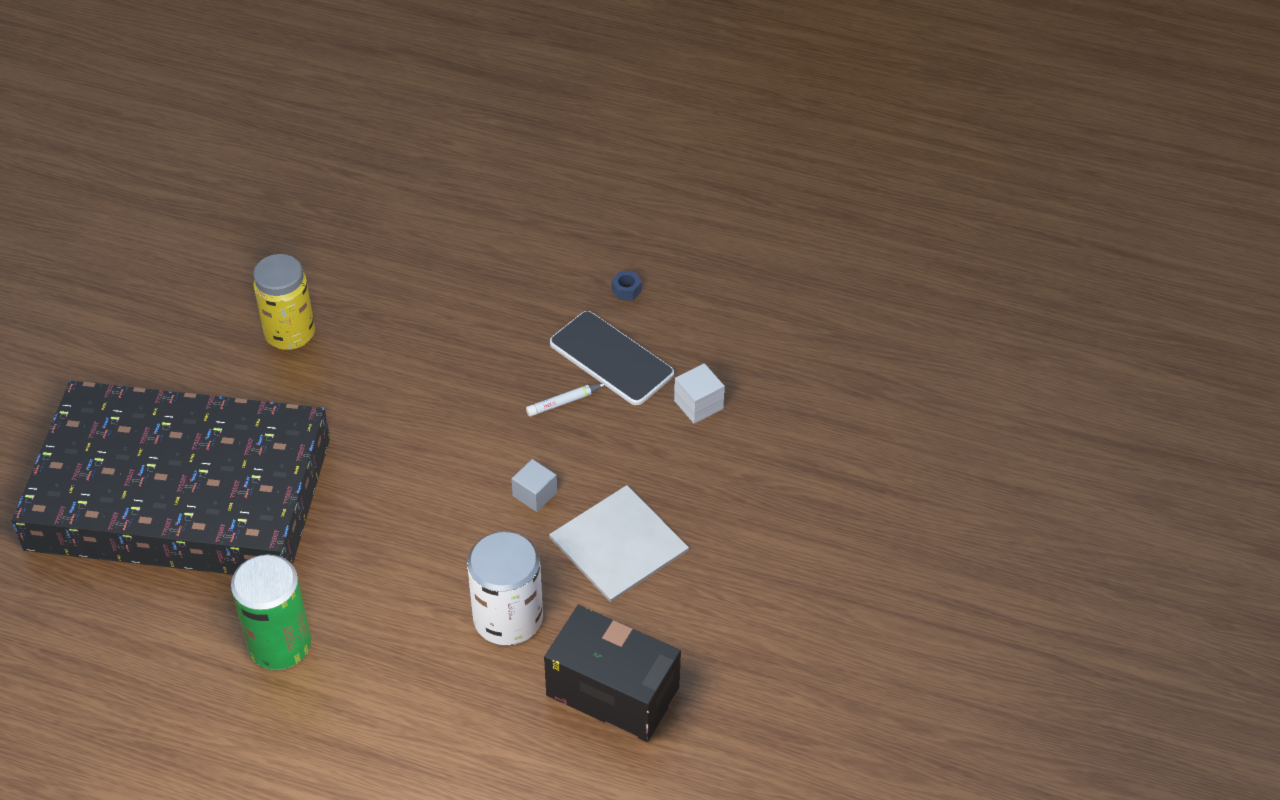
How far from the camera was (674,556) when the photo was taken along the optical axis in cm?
213.5

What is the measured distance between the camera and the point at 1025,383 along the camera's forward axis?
2.30 m

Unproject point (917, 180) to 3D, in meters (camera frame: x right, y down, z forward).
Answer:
(0.354, -0.280, 2.517)

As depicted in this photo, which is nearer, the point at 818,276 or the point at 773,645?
the point at 773,645

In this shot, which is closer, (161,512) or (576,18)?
(161,512)

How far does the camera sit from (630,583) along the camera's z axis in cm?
211.3

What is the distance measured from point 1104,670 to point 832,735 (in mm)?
299

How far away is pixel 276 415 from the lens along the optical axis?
2.19 metres

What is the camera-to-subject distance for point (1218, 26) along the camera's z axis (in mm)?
2714

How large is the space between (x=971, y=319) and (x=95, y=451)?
102.7 centimetres

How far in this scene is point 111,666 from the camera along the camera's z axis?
80.68 inches

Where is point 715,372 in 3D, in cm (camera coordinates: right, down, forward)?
(8.8, -3.2, 231.0)

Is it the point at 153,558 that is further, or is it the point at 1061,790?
the point at 153,558

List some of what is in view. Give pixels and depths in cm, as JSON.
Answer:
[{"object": "block", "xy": [534, 485], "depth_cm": 215.9}, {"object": "phone", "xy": [612, 358], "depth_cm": 231.2}]

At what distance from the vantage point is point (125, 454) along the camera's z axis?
2.15 m

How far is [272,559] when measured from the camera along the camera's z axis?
6.524ft

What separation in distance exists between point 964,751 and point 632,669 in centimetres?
34.8

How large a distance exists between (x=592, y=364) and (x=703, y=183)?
34.0cm
